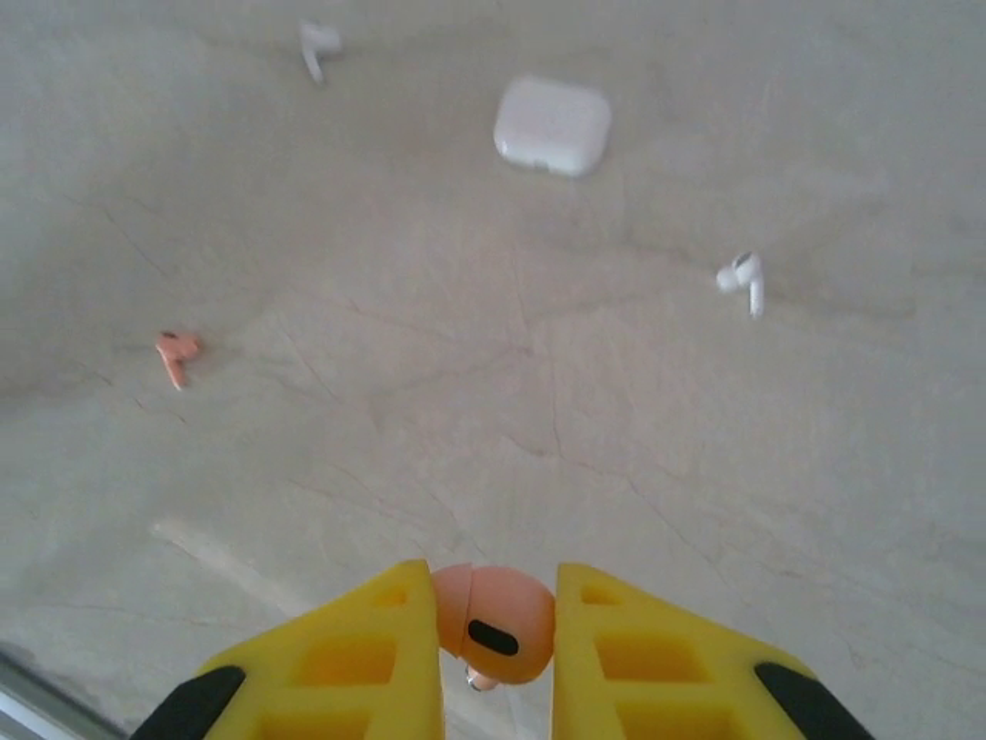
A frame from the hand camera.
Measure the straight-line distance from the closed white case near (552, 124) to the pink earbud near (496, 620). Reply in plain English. approx 28.9 centimeters
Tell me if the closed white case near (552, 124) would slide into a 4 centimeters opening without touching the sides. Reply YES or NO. NO
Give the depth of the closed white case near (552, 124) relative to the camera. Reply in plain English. 31.7 centimeters from the camera.
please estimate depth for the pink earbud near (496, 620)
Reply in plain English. It's about 8.2 centimeters away.
